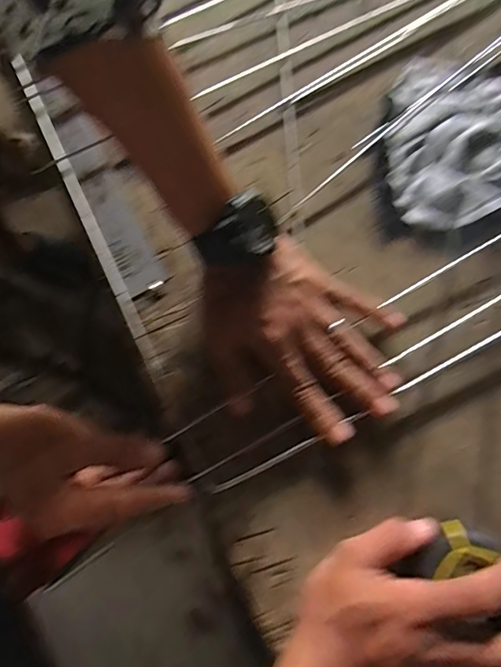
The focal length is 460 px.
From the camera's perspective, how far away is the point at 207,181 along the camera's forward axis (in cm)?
33.6

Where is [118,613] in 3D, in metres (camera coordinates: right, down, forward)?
(-0.122, 0.250, 0.493)

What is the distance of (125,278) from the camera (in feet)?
1.344

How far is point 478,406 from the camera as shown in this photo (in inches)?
15.27

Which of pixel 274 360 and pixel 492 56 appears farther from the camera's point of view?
pixel 492 56

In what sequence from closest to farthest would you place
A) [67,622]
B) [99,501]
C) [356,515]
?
[99,501] < [356,515] < [67,622]

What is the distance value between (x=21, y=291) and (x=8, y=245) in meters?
0.224

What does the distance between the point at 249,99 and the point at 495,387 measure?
0.344 metres

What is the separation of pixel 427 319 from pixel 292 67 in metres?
0.282

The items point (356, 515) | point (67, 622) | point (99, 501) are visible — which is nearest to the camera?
point (99, 501)

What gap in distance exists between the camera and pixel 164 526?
48.7 centimetres

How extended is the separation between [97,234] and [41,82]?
0.163 m

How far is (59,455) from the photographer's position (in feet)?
1.153

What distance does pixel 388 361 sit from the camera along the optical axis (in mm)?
389

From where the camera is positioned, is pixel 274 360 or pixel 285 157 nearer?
pixel 274 360

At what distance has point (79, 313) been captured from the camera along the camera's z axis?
121.1cm

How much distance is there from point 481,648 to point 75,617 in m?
0.355

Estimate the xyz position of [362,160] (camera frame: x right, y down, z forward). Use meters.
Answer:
(0.106, -0.166, 0.411)

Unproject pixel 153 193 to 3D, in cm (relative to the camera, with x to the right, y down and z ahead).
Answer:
(-9.1, -13.4, 41.6)

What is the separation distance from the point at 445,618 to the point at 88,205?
40.6cm

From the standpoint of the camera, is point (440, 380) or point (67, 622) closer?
point (440, 380)

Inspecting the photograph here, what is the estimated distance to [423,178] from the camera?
1.319ft

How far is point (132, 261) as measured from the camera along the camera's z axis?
0.411m
